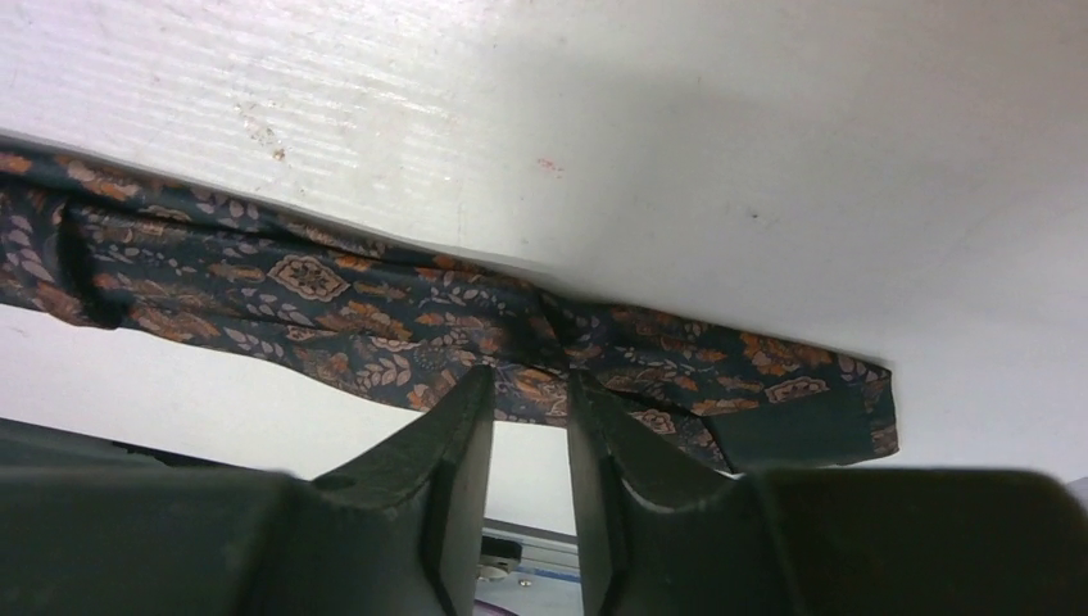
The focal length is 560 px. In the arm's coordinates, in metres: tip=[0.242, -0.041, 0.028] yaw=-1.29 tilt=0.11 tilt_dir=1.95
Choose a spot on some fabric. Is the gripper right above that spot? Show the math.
Fabric: pixel (161, 257)
Going straight down, the gripper lands at: (531, 351)
Offset right in the picture ≈ -0.093 m
Offset up in the picture ≈ 0.029 m
Picture right, in the arm's axes = (cos(yaw), sin(yaw)) = (cos(-1.29), sin(-1.29)) = (0.277, -0.961)
Picture up, in the arm's axes = (-sin(yaw), cos(yaw)) = (0.961, 0.277)
Move = offset right × picture right + offset up × picture up = -0.093 × (0.277, -0.961) + 0.029 × (0.961, 0.277) = (0.002, 0.097) m
Target = tip + move = (0.242, -0.041) + (0.002, 0.097) = (0.244, 0.056) m
Distance to move = √(0.002² + 0.097²) = 0.097 m
Lined up (within 0.02 m)? 0.097 ≥ 0.02, so no
